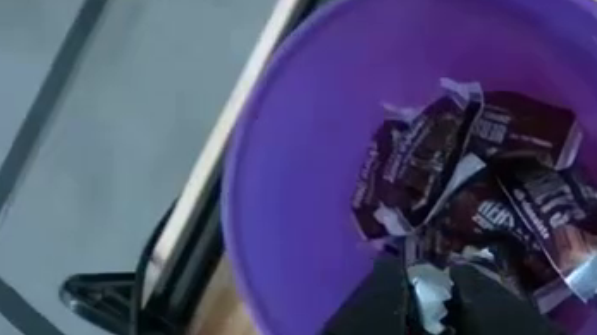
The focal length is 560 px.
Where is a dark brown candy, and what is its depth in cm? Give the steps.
Location: (523, 129)
Endpoints: (478, 118), (575, 150)
Size in pixels = sqrt((575 - 478)^2 + (150 - 118)^2) = 102 px
Physical size ≈ 4.1 cm
Distance from the camera = focal length * physical size / size in pixels = 560 * 4.1 / 102 = 22.5 cm
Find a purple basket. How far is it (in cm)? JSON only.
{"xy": [463, 19], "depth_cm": 19.9}
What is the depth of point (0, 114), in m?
1.53
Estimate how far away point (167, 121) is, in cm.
134.9
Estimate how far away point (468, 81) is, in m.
0.23
